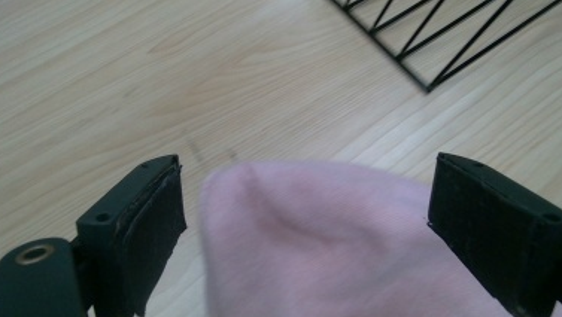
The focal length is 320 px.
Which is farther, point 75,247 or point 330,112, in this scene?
point 330,112

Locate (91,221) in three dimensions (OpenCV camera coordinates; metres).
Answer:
(-0.038, 0.012, 0.063)

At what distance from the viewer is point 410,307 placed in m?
0.187

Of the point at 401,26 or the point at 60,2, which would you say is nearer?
the point at 401,26

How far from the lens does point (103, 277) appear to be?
2.57 inches

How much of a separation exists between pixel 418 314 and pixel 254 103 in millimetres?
170

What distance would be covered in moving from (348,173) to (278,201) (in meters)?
0.050

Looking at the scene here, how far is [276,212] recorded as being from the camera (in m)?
0.209

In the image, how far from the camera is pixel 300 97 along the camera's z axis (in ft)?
0.779

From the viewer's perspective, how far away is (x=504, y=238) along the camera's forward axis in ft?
0.235

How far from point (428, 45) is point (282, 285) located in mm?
205

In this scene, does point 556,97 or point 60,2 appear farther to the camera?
point 60,2

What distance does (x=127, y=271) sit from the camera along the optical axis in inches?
2.60

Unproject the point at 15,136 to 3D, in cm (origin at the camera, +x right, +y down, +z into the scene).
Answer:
(-20.1, -1.7, 23.7)

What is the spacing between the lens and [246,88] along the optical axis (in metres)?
0.242

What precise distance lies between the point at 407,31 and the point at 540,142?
12.0cm

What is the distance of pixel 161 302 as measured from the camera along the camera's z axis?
0.634 ft

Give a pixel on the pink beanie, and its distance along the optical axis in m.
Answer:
(313,243), 0.202 m
